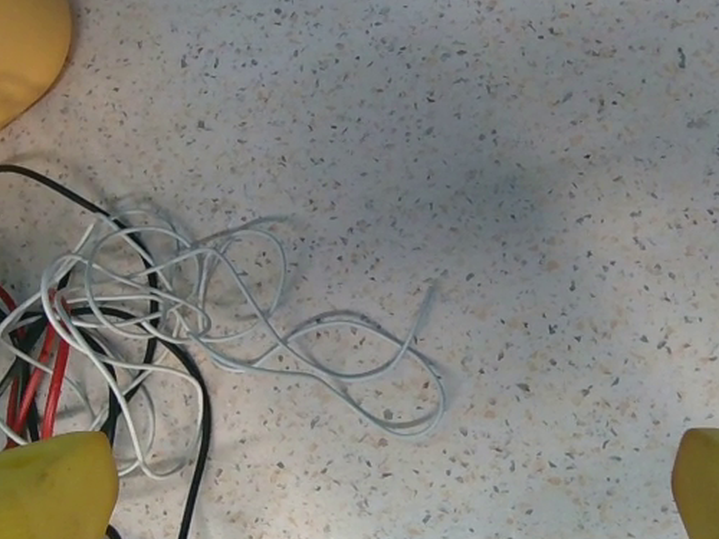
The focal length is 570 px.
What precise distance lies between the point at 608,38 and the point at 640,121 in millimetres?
35

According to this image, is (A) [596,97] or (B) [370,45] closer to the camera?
(A) [596,97]

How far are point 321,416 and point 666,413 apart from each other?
0.122 metres

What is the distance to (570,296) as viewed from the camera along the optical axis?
19.7 centimetres

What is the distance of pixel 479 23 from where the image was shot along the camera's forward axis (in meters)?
0.216

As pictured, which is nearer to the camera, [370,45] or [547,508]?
[547,508]

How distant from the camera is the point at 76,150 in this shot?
0.258 metres

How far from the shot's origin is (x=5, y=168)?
246mm

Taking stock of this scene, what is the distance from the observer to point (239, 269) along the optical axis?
0.231 m

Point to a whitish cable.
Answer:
(354,370)

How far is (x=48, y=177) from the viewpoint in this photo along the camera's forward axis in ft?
0.815

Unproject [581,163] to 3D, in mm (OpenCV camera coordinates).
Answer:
(81, -39, 201)

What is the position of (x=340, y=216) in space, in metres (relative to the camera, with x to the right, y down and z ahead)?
(-0.007, -0.021, 0.223)

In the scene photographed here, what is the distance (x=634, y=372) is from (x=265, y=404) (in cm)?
13.6

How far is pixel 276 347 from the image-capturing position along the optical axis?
218 mm

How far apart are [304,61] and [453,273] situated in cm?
10.9

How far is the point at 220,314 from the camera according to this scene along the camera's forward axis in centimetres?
23.1

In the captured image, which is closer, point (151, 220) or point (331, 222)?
point (331, 222)
